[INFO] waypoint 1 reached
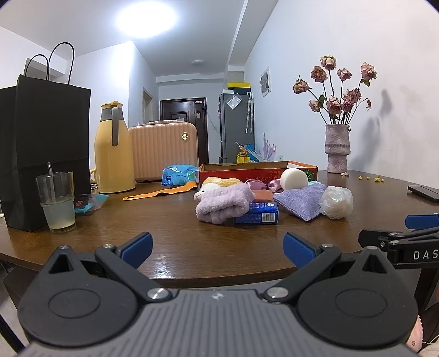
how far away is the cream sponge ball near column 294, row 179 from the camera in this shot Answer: 17.0 in from the camera.
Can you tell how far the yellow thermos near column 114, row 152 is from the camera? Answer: Looks like 23.6 in.
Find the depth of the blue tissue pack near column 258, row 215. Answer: I'd say 13.1 in.
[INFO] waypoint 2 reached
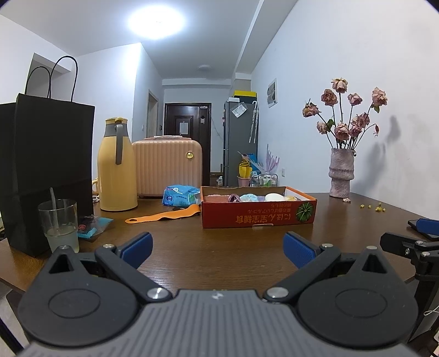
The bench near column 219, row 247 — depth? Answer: Looks like 16.4 in.
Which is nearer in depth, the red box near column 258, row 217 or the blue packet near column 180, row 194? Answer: The red box is the nearer one.
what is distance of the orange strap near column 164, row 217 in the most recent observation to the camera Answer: The depth is 22.8 in.
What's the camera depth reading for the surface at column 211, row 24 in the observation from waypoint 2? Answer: It's roughly 88.0 in from the lens.
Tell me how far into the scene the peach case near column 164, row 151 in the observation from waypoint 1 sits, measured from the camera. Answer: Somewhere near 31.5 in.
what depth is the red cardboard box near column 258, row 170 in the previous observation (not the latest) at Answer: Looks like 20.4 in.
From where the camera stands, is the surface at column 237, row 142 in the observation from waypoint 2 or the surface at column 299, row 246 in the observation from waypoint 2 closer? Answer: I'd say the surface at column 299, row 246 in the observation from waypoint 2.
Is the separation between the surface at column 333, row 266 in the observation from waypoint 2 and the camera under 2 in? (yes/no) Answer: No.
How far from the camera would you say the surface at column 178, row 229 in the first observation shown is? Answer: The depth is 13.1 in.
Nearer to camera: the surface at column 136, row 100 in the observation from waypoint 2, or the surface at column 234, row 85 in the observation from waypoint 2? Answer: The surface at column 136, row 100 in the observation from waypoint 2, it seems.
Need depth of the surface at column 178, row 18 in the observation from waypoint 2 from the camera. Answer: It's about 79.5 in away.
